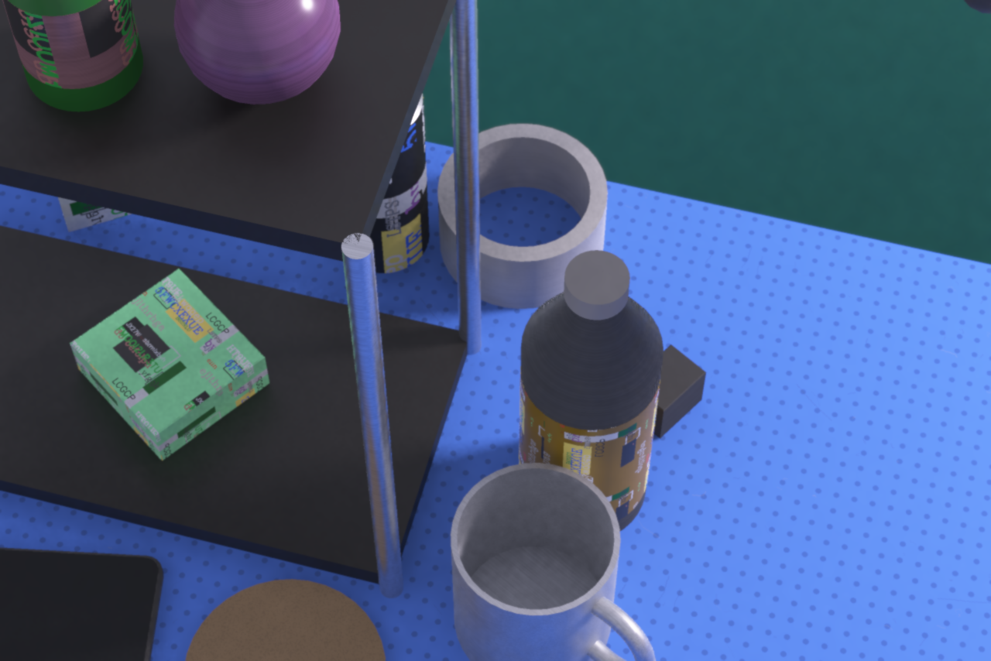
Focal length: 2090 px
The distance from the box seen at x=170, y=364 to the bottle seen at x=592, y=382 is 0.258 m.
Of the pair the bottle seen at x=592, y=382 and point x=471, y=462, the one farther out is point x=471, y=462.
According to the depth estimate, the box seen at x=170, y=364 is 1.116 m from the camera.
